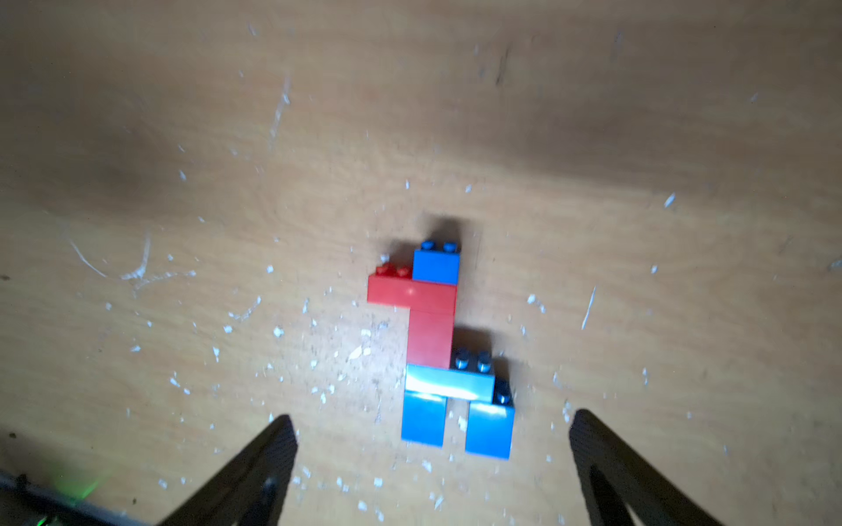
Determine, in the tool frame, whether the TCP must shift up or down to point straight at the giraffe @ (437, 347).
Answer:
It's down.
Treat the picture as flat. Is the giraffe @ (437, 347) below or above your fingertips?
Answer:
The giraffe @ (437, 347) appears above the fingertips in the picture.
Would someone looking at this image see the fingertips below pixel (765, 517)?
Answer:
No.
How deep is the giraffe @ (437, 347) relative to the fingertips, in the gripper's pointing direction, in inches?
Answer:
About 3.6 inches along the axis.
